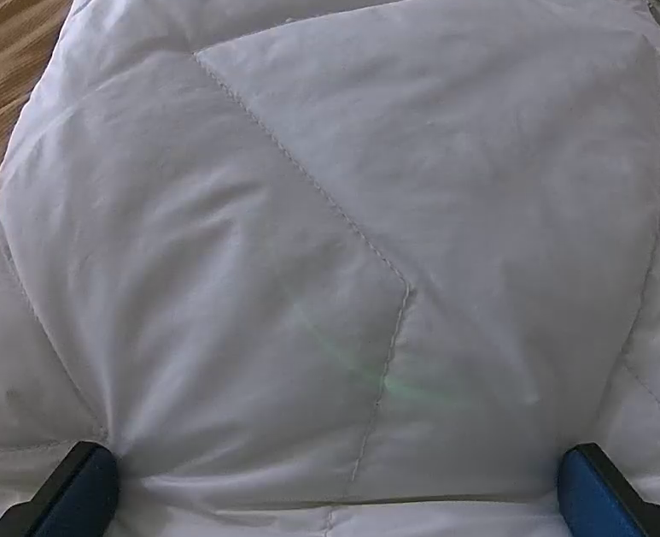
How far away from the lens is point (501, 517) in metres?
0.09

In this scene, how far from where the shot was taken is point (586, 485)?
0.09m

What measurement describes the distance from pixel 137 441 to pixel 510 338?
7.9cm

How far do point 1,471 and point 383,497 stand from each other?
8.5 centimetres

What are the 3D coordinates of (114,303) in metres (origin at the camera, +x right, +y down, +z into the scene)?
(-0.045, 0.007, 0.104)

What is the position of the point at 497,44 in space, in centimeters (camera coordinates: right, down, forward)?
(4.2, -5.8, 12.1)

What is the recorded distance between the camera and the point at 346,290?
10.1 cm

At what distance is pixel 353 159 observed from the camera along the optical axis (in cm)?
11.0

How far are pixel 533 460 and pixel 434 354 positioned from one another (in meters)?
0.03

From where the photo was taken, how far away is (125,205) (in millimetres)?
108

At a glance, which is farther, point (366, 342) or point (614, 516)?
point (366, 342)

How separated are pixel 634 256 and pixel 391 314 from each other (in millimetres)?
61

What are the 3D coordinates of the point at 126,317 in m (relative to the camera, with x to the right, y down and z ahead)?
(-0.042, 0.010, 0.103)

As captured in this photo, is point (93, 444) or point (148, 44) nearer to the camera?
point (93, 444)

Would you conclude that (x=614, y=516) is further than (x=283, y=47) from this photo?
No

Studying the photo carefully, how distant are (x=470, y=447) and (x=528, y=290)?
3.4 centimetres

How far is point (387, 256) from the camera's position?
0.10 meters

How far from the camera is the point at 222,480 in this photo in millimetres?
97

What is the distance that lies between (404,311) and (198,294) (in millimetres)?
41

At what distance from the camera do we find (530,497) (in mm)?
101

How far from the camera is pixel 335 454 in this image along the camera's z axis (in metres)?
0.10
